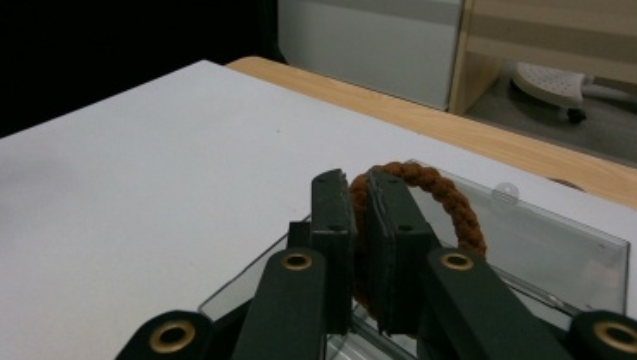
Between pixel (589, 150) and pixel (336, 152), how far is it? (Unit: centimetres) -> Roughly 143.8 centimetres
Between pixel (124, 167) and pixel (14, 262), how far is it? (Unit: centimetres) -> Roughly 13.0 centimetres
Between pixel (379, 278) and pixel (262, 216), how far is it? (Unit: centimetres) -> Roughly 25.4 centimetres
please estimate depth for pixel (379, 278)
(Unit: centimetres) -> Roughly 8.0 centimetres
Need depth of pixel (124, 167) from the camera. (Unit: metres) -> Roughly 0.396 metres
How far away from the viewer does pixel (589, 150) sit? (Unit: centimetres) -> Roughly 140.7 centimetres
